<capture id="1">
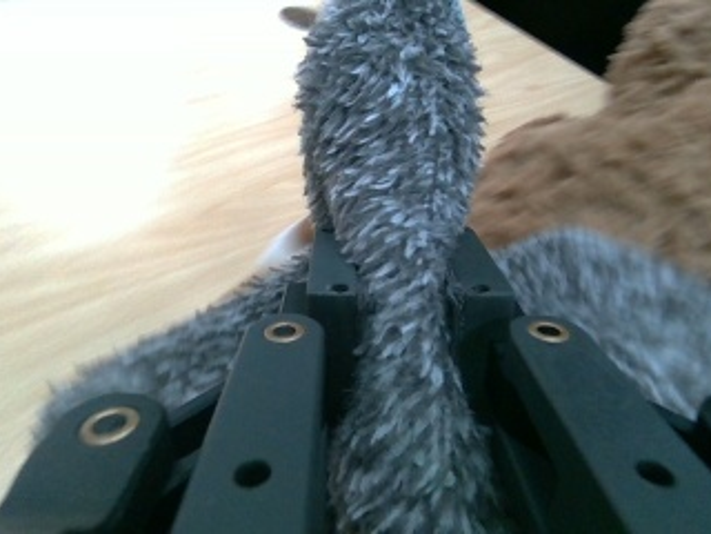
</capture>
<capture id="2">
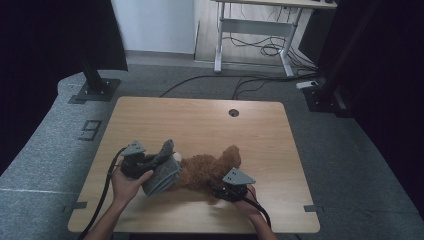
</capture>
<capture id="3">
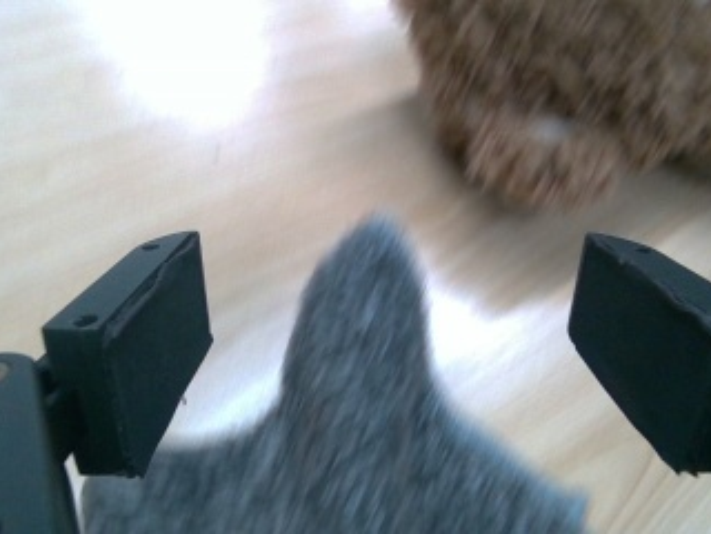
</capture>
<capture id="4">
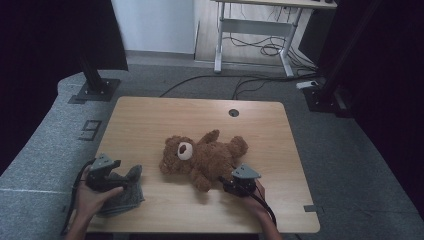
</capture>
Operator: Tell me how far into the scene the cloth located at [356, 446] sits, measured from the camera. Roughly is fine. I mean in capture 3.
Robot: Roughly 0.16 metres
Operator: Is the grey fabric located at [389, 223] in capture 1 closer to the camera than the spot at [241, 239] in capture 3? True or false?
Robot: True
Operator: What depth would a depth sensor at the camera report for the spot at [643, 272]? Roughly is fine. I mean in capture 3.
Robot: Roughly 0.08 metres
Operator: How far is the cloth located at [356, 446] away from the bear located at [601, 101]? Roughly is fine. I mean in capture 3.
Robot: Roughly 0.18 metres
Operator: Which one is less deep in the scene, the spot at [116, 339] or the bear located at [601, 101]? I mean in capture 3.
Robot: The spot at [116, 339]
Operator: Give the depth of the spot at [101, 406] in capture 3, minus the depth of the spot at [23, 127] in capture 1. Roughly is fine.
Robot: -0.22 metres
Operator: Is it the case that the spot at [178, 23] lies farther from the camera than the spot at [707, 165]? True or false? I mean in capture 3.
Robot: True
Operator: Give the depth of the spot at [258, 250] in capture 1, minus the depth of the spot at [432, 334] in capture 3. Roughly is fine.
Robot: 0.07 metres
